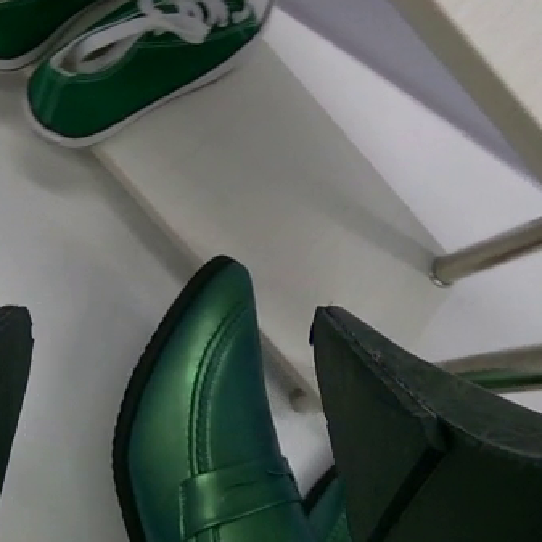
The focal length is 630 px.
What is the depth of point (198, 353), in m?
0.384
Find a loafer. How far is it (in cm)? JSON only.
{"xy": [221, 536], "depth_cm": 34.4}
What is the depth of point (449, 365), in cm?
38.9
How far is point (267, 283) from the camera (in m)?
0.498
